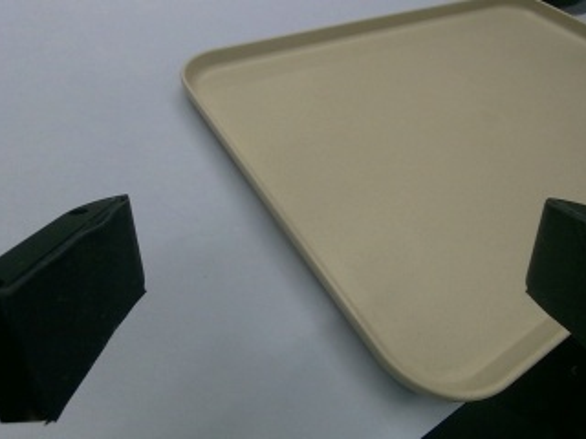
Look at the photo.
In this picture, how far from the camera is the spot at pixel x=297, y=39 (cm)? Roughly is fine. 31 centimeters
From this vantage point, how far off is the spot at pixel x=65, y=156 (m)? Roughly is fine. 0.22 meters
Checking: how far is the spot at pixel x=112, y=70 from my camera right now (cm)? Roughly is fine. 28 centimeters
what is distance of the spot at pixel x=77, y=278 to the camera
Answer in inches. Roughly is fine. 3 inches
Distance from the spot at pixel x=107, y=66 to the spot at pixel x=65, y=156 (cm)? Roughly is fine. 9 centimeters
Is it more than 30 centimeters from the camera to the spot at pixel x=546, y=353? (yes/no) No
